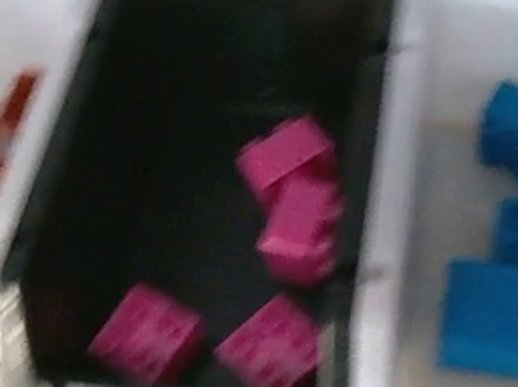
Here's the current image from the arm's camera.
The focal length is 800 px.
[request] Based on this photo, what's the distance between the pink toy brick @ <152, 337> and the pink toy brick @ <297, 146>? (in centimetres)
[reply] 9.6 cm.
